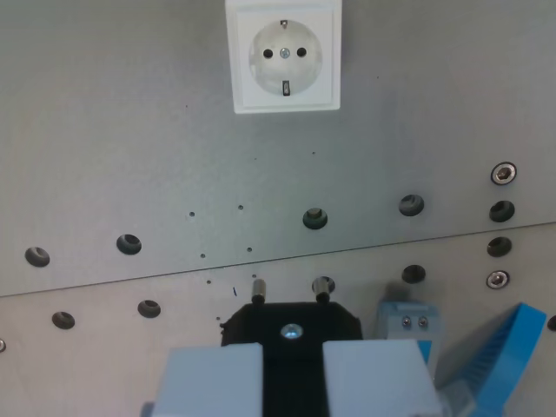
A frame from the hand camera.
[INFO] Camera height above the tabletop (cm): 34
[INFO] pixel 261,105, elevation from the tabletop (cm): 5
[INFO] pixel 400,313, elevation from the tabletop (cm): 3
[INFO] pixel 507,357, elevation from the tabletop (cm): 2
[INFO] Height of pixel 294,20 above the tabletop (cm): 5
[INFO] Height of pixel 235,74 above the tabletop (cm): 5
